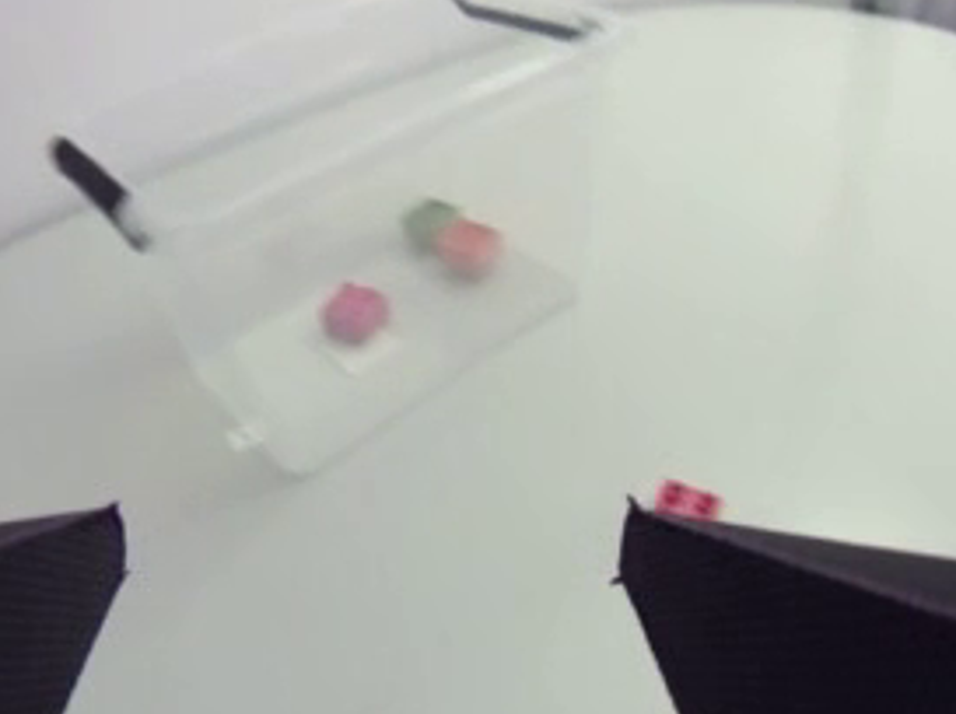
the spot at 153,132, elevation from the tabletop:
6.0 inches
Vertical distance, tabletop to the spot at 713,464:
0.0 inches
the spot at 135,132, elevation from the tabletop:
6.2 inches
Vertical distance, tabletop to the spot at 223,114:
5.7 inches
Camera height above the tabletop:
12.6 inches
